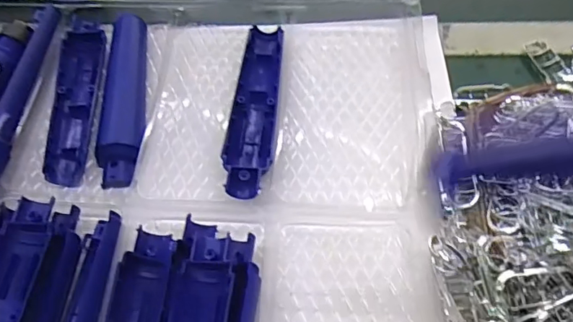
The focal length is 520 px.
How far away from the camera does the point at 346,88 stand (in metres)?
0.435

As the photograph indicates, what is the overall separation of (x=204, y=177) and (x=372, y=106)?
14.8 cm

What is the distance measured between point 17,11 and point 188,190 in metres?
0.239

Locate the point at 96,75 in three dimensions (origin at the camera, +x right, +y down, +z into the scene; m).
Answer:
(-0.164, -0.074, 0.446)

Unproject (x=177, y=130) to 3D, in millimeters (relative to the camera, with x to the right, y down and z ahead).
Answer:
(-88, -25, 420)

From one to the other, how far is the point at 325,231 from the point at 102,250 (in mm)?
156

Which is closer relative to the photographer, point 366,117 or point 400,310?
point 400,310

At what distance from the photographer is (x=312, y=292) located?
356mm

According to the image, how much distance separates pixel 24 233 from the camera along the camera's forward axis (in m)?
0.363

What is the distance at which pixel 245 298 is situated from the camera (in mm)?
327

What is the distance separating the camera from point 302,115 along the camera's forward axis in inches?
16.68

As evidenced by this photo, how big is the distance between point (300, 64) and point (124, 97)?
0.153m

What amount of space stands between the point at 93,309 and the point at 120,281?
23 millimetres

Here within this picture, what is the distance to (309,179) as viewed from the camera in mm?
395

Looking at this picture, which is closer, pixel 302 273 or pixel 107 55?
pixel 302 273

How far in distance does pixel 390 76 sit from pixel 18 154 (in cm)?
30.8

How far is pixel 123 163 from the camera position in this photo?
0.399 meters

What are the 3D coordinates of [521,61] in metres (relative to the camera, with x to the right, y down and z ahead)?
(0.204, -0.086, 0.449)

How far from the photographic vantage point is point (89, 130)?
1.367ft

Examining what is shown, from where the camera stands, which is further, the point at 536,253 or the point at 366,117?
the point at 366,117

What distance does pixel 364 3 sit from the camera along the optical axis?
0.464 metres

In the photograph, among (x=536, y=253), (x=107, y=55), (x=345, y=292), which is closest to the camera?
(x=536, y=253)

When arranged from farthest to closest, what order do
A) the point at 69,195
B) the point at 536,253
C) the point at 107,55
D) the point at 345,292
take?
the point at 107,55 → the point at 69,195 → the point at 345,292 → the point at 536,253
